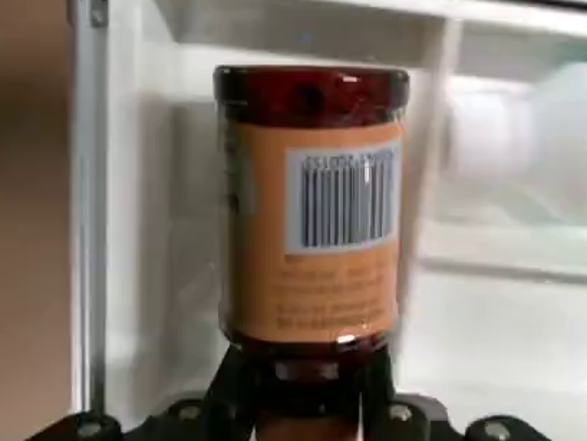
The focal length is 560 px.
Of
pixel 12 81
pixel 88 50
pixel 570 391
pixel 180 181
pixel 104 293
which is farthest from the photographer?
pixel 12 81

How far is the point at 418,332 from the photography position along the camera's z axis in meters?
0.198

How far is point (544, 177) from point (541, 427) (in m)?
0.095

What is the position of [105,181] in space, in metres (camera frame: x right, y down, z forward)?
(-0.048, -0.010, 0.148)

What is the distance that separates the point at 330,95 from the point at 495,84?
0.081m

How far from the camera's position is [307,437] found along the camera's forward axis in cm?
13.1

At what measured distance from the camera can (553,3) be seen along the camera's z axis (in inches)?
5.10

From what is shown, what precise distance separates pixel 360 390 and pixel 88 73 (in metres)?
0.100

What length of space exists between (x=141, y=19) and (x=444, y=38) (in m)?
0.075

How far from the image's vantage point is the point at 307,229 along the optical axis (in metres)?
0.115

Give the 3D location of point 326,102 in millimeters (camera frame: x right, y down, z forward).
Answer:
(6, -23, 107)

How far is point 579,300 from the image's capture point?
19.3 cm

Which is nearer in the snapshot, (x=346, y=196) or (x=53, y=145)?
(x=346, y=196)

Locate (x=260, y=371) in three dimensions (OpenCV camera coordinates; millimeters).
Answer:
(-7, 34, 130)

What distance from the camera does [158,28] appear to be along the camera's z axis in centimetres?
14.9

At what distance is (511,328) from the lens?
0.197 metres

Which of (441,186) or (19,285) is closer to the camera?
(441,186)

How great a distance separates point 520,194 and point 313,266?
0.238ft

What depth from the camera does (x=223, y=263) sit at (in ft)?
0.419

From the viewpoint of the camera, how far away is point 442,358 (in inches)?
7.96

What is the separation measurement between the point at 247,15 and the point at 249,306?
0.276 feet

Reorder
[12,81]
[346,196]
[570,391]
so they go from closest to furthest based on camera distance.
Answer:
1. [346,196]
2. [570,391]
3. [12,81]

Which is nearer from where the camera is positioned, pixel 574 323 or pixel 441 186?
pixel 441 186
